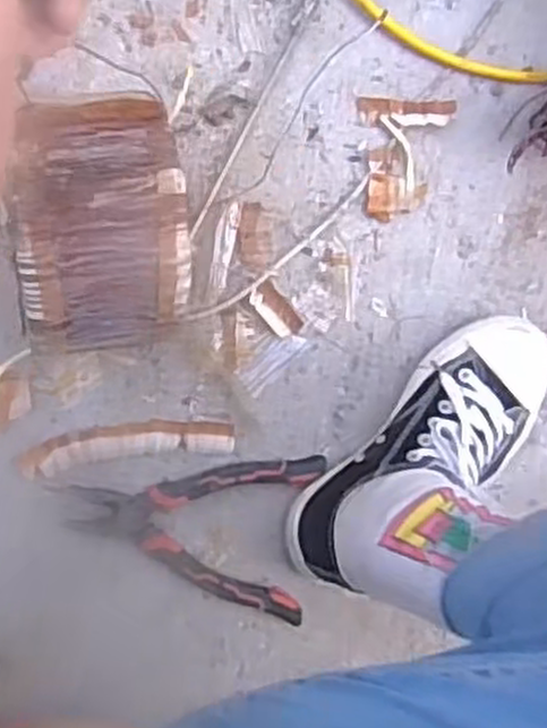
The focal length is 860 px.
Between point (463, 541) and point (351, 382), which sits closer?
point (463, 541)

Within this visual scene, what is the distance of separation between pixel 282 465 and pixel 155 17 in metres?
0.35

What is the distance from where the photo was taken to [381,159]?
2.194 feet

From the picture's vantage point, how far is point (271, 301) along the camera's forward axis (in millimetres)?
657

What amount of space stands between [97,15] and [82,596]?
1.407 ft

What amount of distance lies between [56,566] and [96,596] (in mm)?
37

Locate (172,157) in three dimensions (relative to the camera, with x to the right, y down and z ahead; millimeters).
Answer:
(-58, -119, 479)

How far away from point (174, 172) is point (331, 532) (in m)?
0.28

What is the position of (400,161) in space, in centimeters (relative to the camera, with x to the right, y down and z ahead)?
(10.0, -16.1, 67.1)

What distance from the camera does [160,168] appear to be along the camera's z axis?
476 mm

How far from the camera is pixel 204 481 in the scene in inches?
25.09

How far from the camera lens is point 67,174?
46.0 centimetres

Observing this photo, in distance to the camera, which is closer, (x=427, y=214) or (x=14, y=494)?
(x=14, y=494)

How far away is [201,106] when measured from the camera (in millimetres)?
634

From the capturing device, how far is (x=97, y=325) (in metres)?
0.50

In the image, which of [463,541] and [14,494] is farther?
[14,494]

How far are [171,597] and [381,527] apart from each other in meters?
0.17

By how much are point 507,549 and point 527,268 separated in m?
0.28

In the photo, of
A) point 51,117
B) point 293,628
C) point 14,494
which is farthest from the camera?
point 293,628

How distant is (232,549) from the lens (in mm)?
667

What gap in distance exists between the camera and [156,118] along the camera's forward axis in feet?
1.60

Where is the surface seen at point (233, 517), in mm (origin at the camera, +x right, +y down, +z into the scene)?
(-31, 114, 665)

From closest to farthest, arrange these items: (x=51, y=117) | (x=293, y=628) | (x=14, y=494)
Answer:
(x=51, y=117), (x=14, y=494), (x=293, y=628)
